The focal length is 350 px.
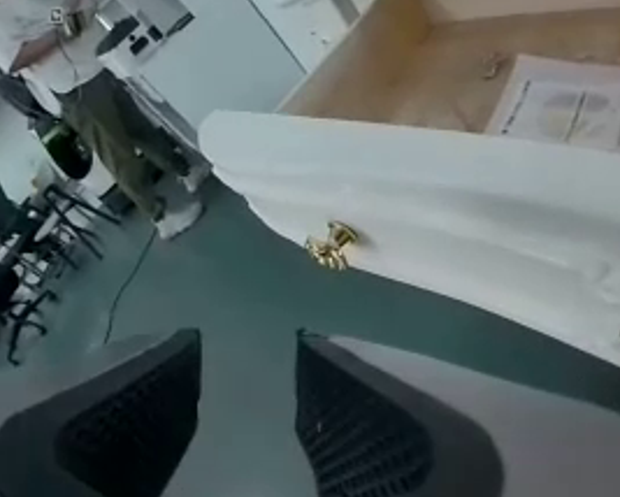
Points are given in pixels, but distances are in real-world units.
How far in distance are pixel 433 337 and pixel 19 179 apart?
842.0 cm

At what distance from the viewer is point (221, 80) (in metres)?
1.361

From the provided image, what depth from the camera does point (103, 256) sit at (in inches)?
92.74

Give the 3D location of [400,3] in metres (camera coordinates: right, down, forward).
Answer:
(0.112, -0.265, 0.327)

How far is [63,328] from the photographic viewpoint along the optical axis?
205.9cm

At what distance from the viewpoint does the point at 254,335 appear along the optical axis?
1184 mm

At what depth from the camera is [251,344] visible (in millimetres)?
1169

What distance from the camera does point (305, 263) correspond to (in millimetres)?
1233

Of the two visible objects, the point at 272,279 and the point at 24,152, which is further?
the point at 24,152

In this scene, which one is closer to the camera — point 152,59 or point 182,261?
point 152,59

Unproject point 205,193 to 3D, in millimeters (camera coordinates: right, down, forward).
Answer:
(-611, -307, 1974)

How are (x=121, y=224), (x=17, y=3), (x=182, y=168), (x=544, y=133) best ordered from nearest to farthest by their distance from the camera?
(x=544, y=133)
(x=17, y=3)
(x=182, y=168)
(x=121, y=224)

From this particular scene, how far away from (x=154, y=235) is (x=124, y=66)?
1.352 meters

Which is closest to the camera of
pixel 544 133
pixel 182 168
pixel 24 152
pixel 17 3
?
pixel 544 133

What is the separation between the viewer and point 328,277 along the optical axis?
114.9 centimetres

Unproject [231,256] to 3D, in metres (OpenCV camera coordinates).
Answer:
(-0.334, 0.042, 1.490)

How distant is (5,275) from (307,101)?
2966 millimetres

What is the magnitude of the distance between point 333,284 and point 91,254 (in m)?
2.310

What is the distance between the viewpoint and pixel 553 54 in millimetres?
242

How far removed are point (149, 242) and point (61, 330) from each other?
94.1cm

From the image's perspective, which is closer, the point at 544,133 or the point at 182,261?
the point at 544,133

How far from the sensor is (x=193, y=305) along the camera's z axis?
1.451 metres

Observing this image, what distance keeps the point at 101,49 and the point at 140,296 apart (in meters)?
1.900
